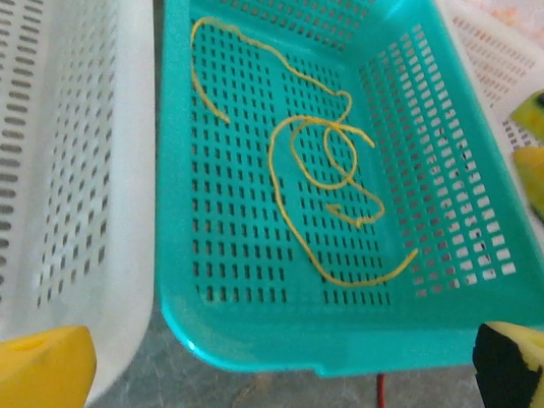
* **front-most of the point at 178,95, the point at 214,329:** the point at 214,329
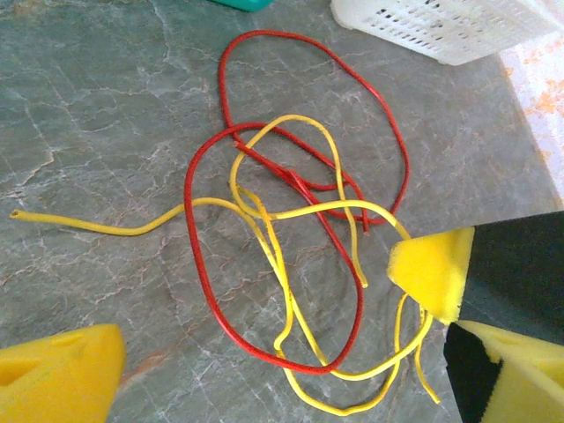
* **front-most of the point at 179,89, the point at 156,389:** the point at 156,389
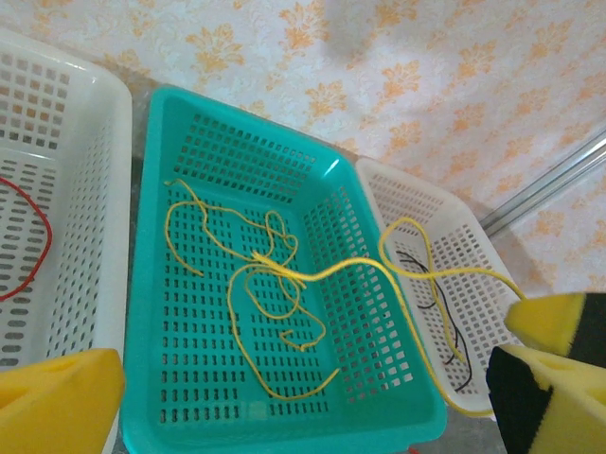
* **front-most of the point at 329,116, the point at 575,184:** the point at 329,116
